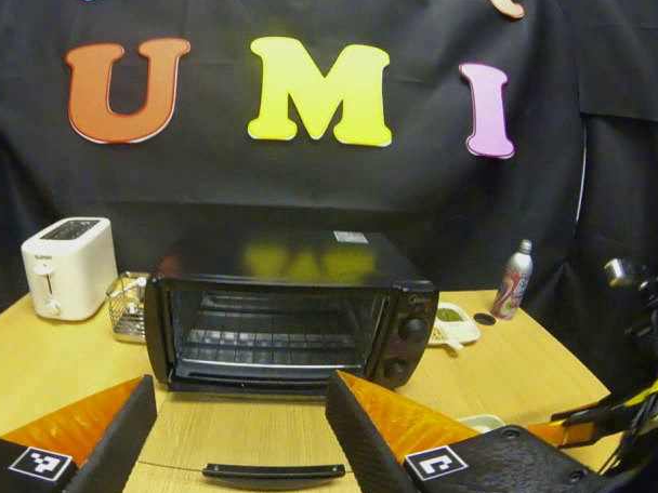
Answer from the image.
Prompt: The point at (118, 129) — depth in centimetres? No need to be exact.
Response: 60 cm.

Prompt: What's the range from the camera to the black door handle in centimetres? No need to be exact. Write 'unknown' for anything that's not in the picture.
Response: 27 cm.

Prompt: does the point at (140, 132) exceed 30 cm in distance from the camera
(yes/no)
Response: Yes.

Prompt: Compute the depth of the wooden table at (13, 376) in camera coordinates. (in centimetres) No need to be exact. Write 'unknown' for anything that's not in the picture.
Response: 29 cm.

